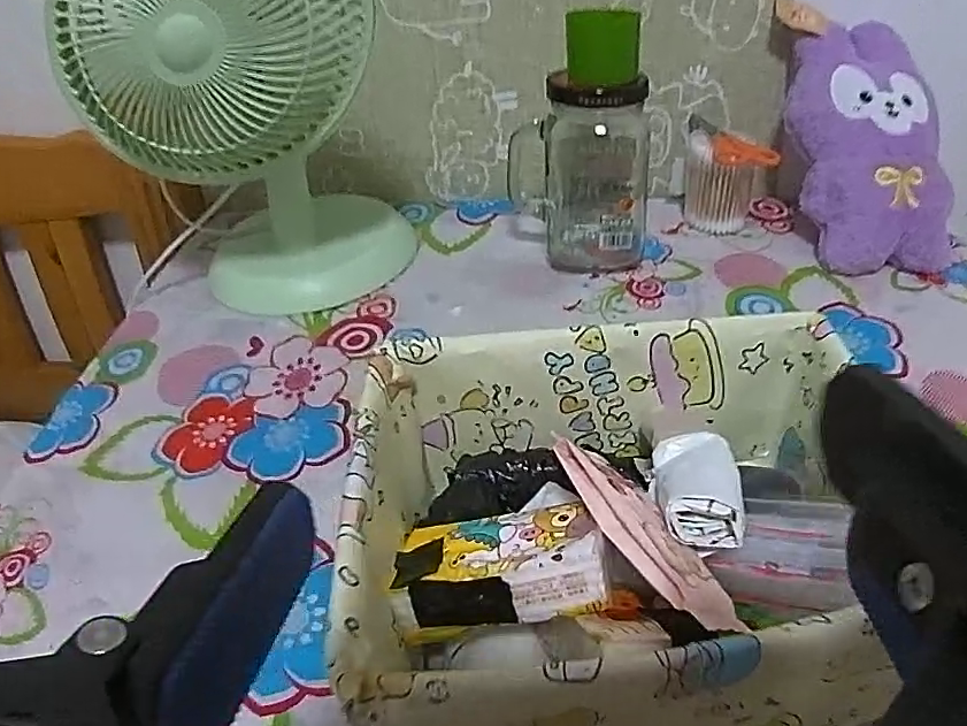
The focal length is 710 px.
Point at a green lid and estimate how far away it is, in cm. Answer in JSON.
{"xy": [604, 38], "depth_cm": 44.8}
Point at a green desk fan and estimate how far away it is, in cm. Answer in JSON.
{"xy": [208, 1], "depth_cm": 32.4}
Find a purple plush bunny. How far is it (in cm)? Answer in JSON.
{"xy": [859, 105], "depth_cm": 51.2}
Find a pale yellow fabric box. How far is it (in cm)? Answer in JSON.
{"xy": [616, 713], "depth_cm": 16.7}
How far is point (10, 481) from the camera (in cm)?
31.7
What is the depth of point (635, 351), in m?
0.292
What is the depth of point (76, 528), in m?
0.297
